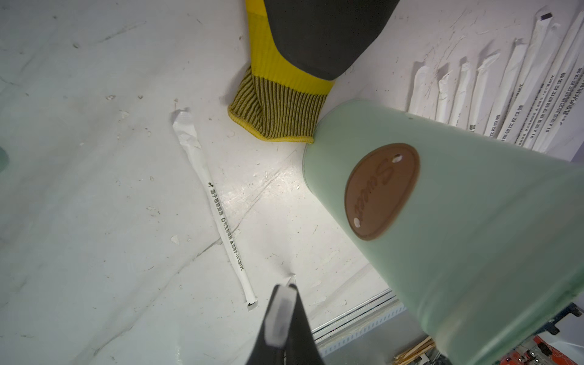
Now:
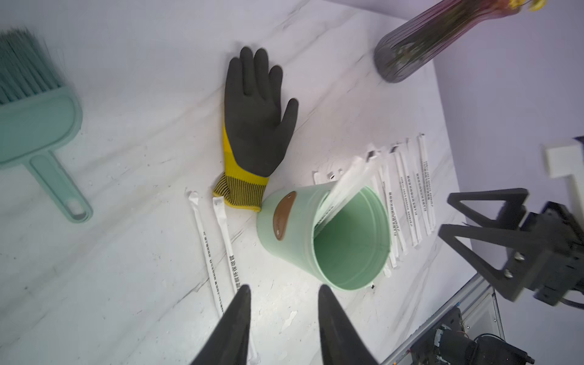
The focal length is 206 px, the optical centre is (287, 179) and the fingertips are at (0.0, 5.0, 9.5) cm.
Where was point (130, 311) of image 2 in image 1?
[139, 269]
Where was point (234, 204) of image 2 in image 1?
[270, 136]
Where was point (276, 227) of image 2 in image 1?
[354, 211]
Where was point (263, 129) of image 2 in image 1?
out of view
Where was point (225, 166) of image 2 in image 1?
[250, 52]
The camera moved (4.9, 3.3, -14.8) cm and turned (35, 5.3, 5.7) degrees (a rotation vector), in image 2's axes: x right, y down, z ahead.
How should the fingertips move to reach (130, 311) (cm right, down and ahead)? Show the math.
Match in image 1: (139, 269)
Lens distortion: small
With the camera's turn undone = (139, 269) rotated by (-35, -5.3, -5.7) degrees = (-18, 596)
Disparity in y = 596 - 311 = 285 px
Pixels from centre = 596 - 179 = 417 px
Depth = (focal length * move down - pixels from centre * move ahead) / disparity = (206 * 3.3 - 417 * (-14.8)) / 285 = (679.8 - (-6171.6)) / 285 = 6851.4 / 285 = 24.0 cm
Right of the camera ~ -18.3 cm
Down from the camera ~ 14.4 cm
From the fingertips = (right, down, depth) - fingertips = (-18.3, 14.4, 24.0) - (0.0, 5.0, 9.5) = (-18.3, 9.4, 14.5) cm
Between the fingers? no
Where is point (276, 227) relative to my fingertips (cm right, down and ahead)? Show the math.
Match in image 1: (354, 211)
Lens distortion: small
With the camera's turn undone = (354, 211) rotated by (-35, -5.3, -5.7) degrees = (363, 363)
Disparity in y = 363 - 227 = 136 px
Pixels from centre = 363 - 179 = 184 px
Depth = (focal length * move down - pixels from centre * move ahead) / disparity = (206 * 3.3 - 184 * (-14.8)) / 136 = (679.8 - (-2723.2)) / 136 = 3403 / 136 = 25.0 cm
Right of the camera ~ -1.3 cm
Down from the camera ~ 5.4 cm
From the fingertips = (right, down, depth) - fingertips = (-1.3, 5.4, 25.0) - (0.0, 5.0, 9.5) = (-1.3, 0.4, 15.5) cm
Between the fingers? no
